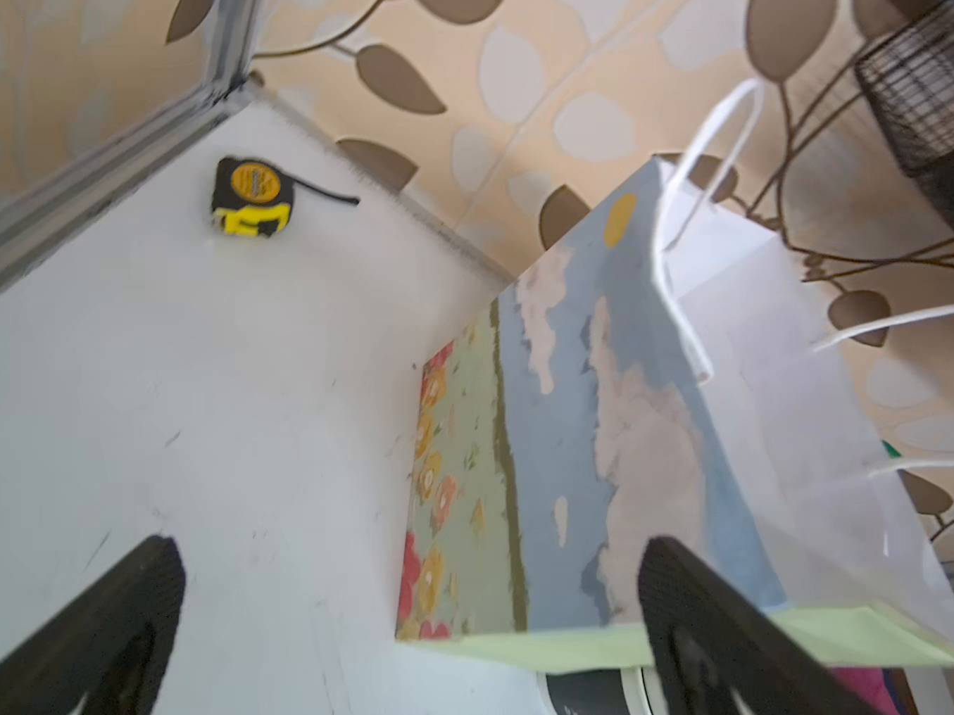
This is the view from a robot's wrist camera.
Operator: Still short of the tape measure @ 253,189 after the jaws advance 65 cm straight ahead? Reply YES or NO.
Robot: NO
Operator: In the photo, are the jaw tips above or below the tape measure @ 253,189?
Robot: Below
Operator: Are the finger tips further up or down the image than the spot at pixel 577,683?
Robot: Up
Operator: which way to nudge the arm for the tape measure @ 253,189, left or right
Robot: Left!
